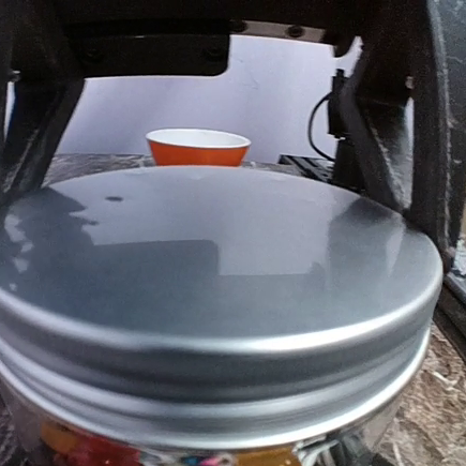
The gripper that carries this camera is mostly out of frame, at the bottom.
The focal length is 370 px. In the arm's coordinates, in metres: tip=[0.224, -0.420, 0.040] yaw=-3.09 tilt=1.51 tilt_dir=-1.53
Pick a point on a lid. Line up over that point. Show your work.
Lid: at (207, 307)
Where the gripper would land: (193, 453)
Offset right in the picture ≈ -0.003 m
Offset up in the picture ≈ -0.024 m, after correcting for the viewing angle (in raw pixels, the point is above the landing spot)
Picture right, in the arm's axes = (cos(yaw), sin(yaw)) = (cos(-3.09), sin(-3.09)) = (-0.999, -0.052)
Picture up, in the arm's axes = (-sin(yaw), cos(yaw)) = (0.052, -0.999)
Move = offset right · picture right + offset up · picture up = -0.003 · (-0.999, -0.052) + (-0.024) · (0.052, -0.999) = (0.002, 0.024) m
New position = tip + move = (0.224, -0.420) + (0.002, 0.024) = (0.226, -0.396) m
Distance to move = √(0.002² + 0.024²) = 0.024 m
Lined up before moving (within 0.02 m)? 0.024 ≥ 0.02, so no
